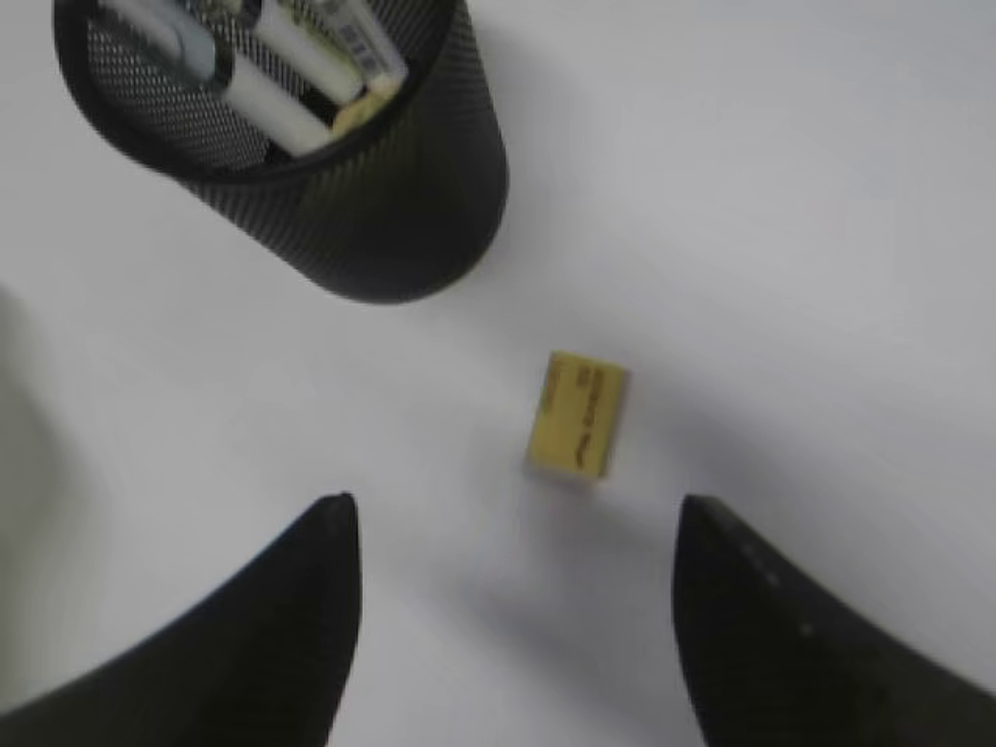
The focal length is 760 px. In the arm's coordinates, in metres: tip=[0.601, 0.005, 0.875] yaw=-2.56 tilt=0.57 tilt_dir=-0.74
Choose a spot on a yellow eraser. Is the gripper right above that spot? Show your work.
Yellow eraser: at (571, 439)
Going straight down, the gripper lands at: (560, 521)
Error right in the picture ≈ 0.004 m
Error up in the picture ≈ 0.022 m
Picture right, in the arm's axes = (cos(yaw), sin(yaw)) = (cos(-2.56), sin(-2.56)) = (-0.836, -0.549)
Picture up, in the arm's axes = (-sin(yaw), cos(yaw)) = (0.549, -0.836)
Move = error right * picture right + error up * picture up = 0.004 * (-0.836, -0.549) + 0.022 * (0.549, -0.836) = (0.009, -0.021) m
Target = tip + move = (0.601, 0.005) + (0.009, -0.021) = (0.610, -0.016) m
Length of the move = sqrt(0.009^2 + (-0.021)^2) = 0.023 m
Lined up (within 0.02 m)? 0.023 >= 0.02, so no
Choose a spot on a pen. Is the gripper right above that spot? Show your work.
Pen: at (171, 38)
Going straight down, the gripper lands at: (560, 521)
Error right in the picture ≈ -0.073 m
Error up in the picture ≈ 0.100 m
Picture right, in the arm's axes = (cos(yaw), sin(yaw)) = (cos(-2.56), sin(-2.56)) = (-0.836, -0.549)
Picture up, in the arm's axes = (-sin(yaw), cos(yaw)) = (0.549, -0.836)
Move = error right * picture right + error up * picture up = -0.073 * (-0.836, -0.549) + 0.100 * (0.549, -0.836) = (0.116, -0.044) m
Target = tip + move = (0.601, 0.005) + (0.116, -0.044) = (0.717, -0.039) m
Length of the move = sqrt(0.116^2 + (-0.044)^2) = 0.124 m
Lined up (within 0.02 m)? 0.124 >= 0.02, so no
